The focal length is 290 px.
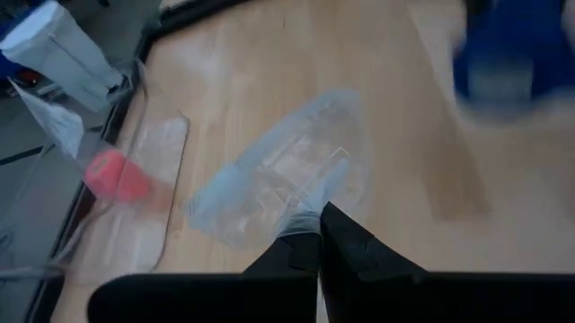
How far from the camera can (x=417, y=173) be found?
0.872ft

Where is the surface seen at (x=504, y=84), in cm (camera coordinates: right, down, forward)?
(11.6, -4.3, 15.5)

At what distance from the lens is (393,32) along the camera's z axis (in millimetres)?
365

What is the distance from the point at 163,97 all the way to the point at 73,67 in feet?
6.709

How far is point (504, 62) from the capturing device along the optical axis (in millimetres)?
147

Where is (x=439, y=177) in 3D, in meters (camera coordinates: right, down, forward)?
(0.133, 0.012, 0.257)

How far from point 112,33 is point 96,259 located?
3274mm

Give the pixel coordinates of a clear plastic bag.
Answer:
(287, 170)

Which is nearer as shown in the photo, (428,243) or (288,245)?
(288,245)

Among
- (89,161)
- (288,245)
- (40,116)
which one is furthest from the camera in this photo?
(89,161)

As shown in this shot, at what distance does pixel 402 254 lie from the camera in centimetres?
23.7

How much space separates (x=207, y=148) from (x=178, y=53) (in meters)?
0.270

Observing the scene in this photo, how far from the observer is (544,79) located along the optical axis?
0.150 metres

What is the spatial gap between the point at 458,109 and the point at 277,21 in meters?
0.324

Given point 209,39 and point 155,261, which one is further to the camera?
point 209,39

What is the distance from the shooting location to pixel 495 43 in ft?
0.480

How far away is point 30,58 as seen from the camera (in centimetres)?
180.2

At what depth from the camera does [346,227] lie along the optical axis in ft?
0.266
